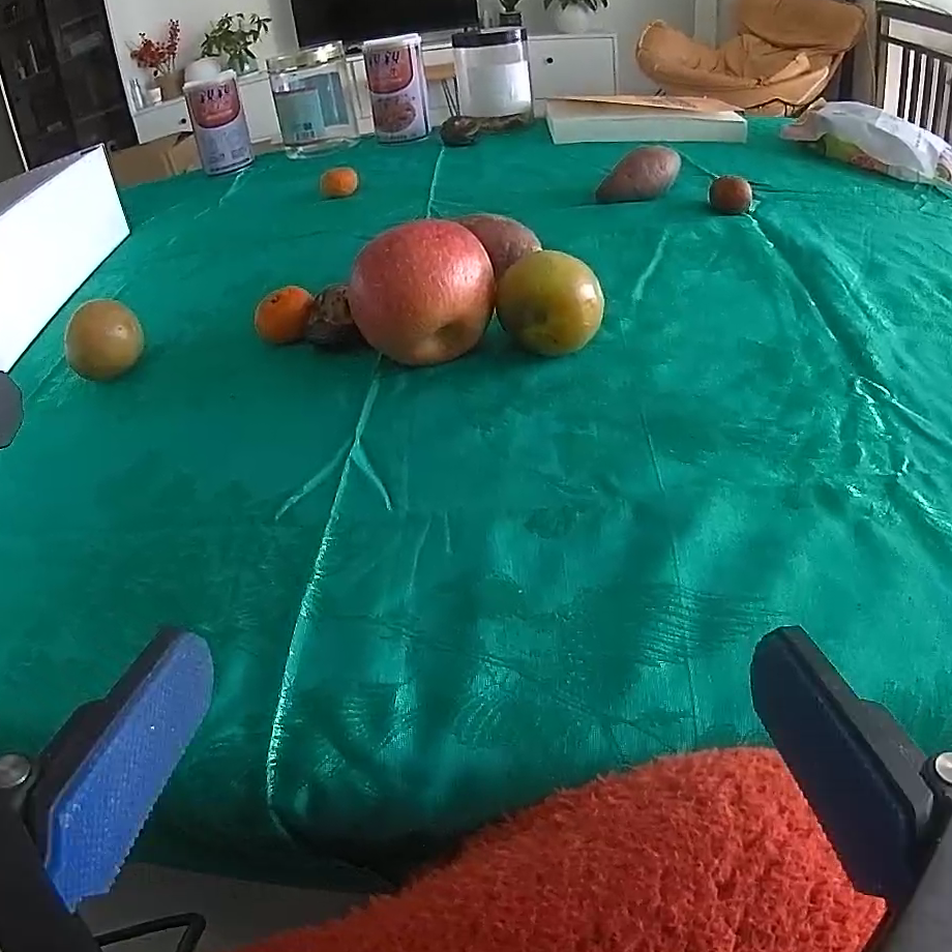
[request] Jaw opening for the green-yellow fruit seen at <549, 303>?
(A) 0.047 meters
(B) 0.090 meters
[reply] A
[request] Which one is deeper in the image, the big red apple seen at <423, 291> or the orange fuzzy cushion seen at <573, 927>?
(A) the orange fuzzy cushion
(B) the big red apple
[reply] B
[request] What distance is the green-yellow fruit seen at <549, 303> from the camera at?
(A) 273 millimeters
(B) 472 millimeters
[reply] A
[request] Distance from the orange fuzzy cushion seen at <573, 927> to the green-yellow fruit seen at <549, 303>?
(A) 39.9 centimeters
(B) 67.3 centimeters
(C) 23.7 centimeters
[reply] C
